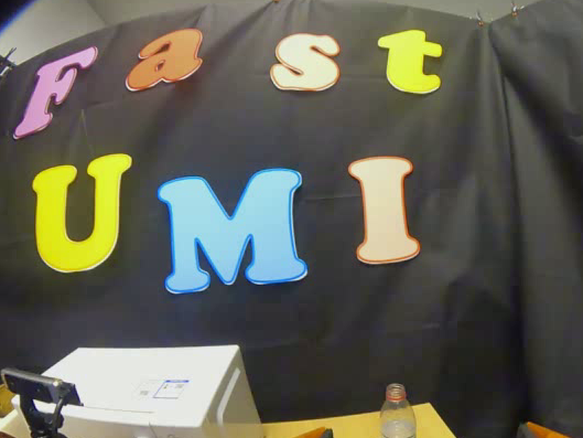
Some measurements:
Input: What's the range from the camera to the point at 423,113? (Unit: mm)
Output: 937 millimeters.
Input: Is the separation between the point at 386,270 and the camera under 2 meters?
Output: Yes.
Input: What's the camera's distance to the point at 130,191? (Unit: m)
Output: 0.837 meters.
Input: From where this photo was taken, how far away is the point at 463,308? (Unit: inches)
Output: 32.4 inches.
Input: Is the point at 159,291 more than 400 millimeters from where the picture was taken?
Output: Yes.
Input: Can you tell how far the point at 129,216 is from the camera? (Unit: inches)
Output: 32.6 inches.
